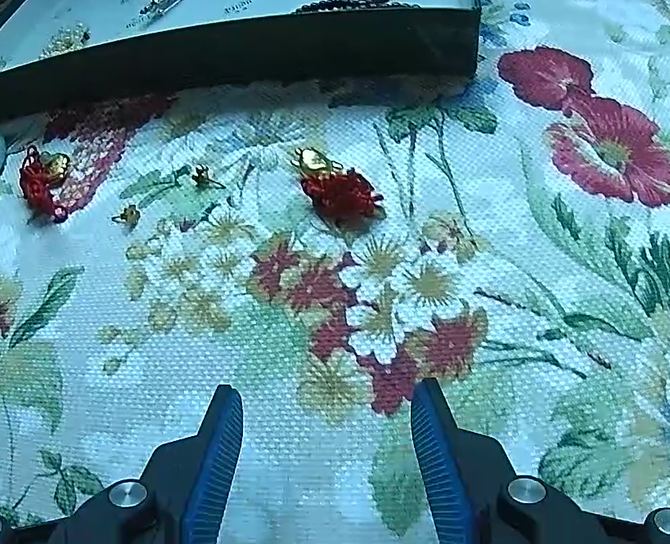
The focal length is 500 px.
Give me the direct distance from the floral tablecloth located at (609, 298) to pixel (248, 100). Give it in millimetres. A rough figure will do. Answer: 174 millimeters
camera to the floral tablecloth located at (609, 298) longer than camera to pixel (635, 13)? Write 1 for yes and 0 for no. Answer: 0
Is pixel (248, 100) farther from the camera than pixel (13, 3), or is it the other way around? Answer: Pixel (13, 3) is further away.
